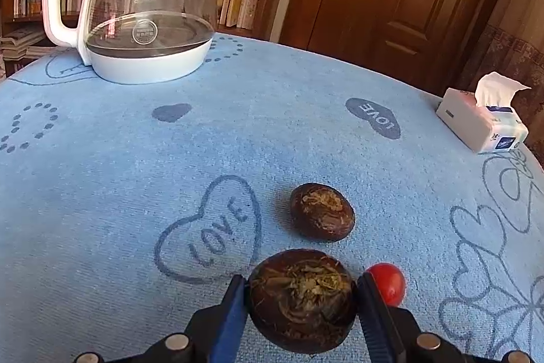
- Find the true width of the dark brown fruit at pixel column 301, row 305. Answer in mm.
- around 37 mm
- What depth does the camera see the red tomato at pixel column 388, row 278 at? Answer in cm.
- around 15.6 cm
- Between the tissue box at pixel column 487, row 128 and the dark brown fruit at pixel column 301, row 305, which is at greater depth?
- the tissue box
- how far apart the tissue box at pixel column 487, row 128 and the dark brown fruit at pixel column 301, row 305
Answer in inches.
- around 13.7 in
